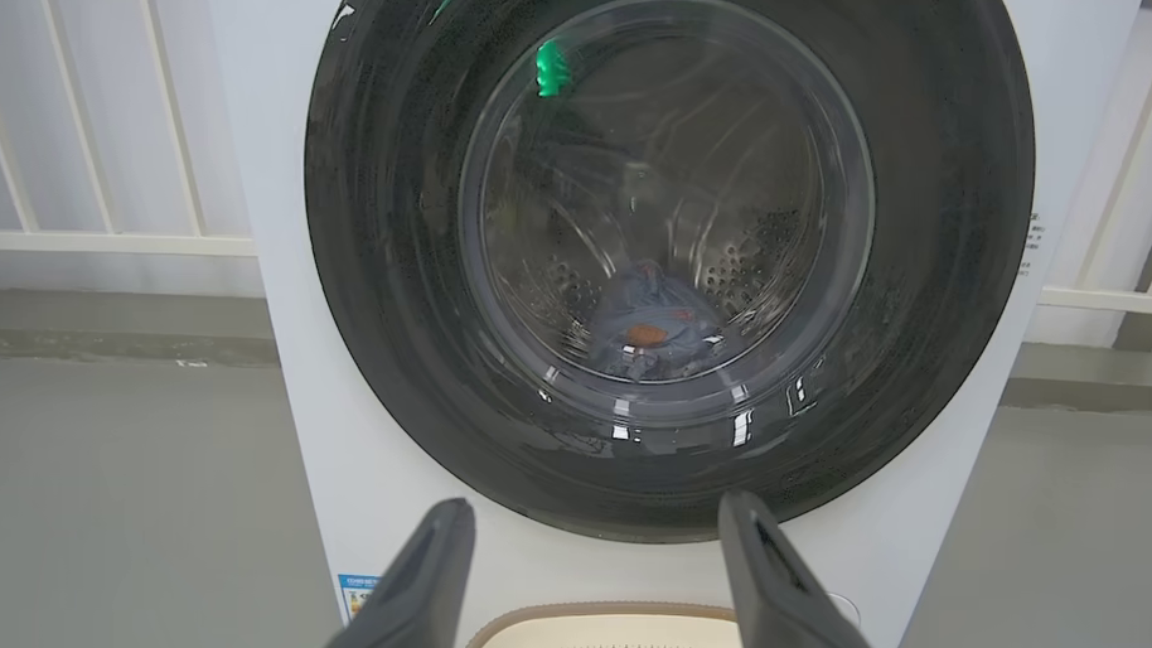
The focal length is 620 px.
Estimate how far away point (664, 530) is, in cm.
49.9
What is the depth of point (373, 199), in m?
0.396
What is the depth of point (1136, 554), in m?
0.857
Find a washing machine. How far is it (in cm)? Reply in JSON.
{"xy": [658, 196], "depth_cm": 47.9}
